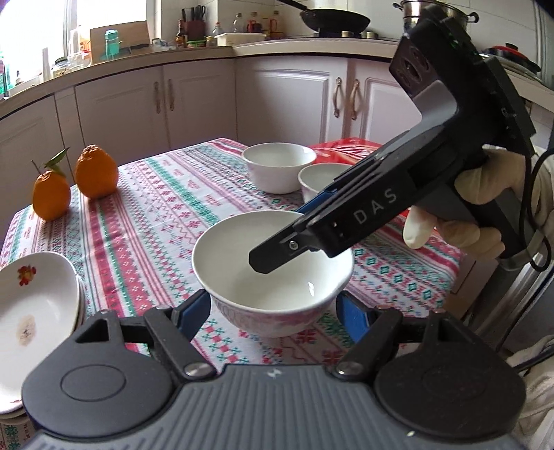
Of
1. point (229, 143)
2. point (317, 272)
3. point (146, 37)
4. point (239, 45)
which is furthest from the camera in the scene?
point (146, 37)

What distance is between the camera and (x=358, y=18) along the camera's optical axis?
2.471ft

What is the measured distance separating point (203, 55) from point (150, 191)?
0.884 meters

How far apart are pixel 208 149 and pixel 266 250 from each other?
48.5 cm

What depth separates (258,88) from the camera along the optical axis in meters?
1.031

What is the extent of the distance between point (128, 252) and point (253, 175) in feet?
0.646

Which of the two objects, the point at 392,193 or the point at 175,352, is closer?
the point at 175,352

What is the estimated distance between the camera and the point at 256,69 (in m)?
0.983

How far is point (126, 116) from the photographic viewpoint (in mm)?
853

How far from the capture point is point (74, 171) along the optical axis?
0.786 meters

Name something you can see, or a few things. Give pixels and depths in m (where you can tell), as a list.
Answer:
- stacked plates (37, 305)
- black wok (334, 19): 0.754 m

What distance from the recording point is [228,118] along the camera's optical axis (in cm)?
120.0

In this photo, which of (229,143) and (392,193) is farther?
(229,143)

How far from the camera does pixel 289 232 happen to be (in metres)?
0.134

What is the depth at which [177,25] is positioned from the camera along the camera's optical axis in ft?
3.614

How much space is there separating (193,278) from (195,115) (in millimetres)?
1060

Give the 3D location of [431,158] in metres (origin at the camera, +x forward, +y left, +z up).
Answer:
(0.095, -0.069, 0.033)

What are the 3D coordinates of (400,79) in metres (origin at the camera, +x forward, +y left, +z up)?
(0.155, -0.096, 0.117)
